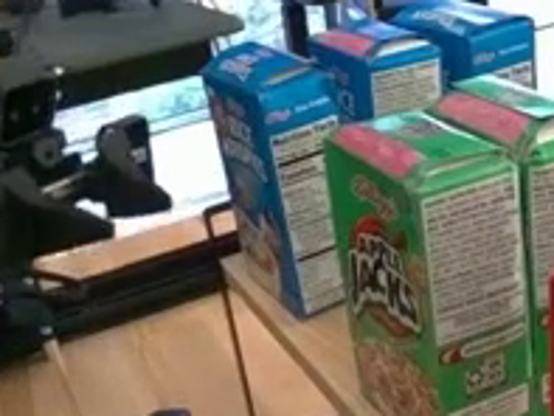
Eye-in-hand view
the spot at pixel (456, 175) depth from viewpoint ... 30 cm.
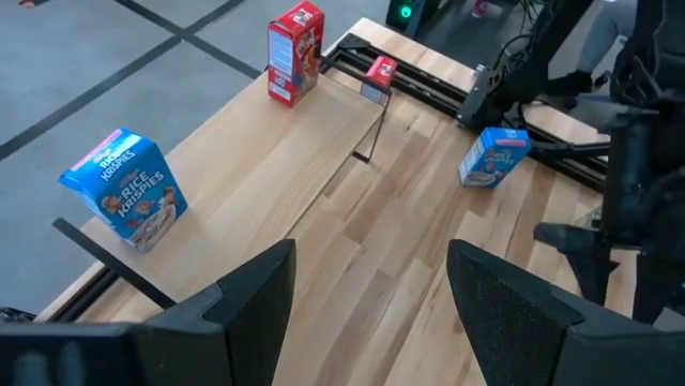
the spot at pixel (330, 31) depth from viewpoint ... 232 cm.
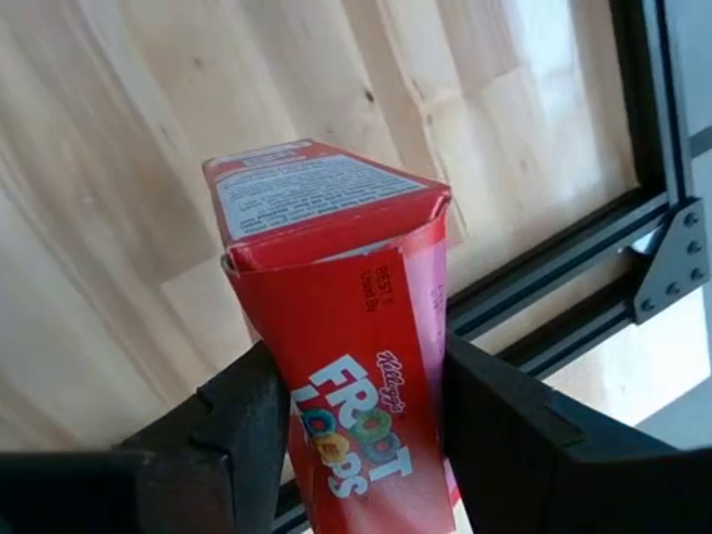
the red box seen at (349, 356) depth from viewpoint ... 8 cm.
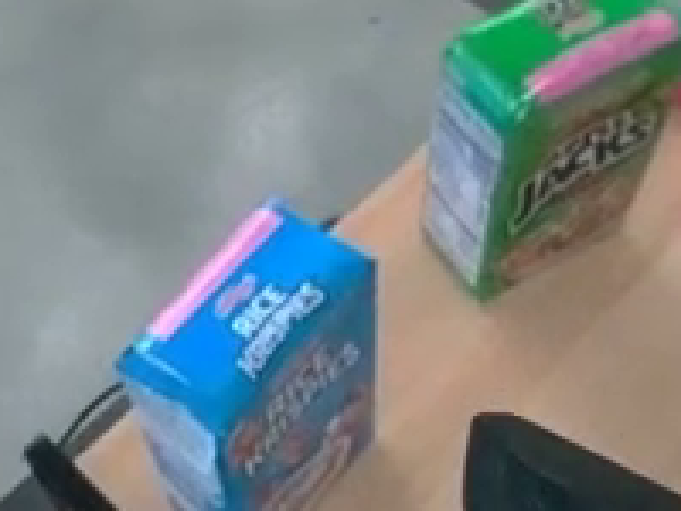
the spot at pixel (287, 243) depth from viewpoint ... 33 cm.
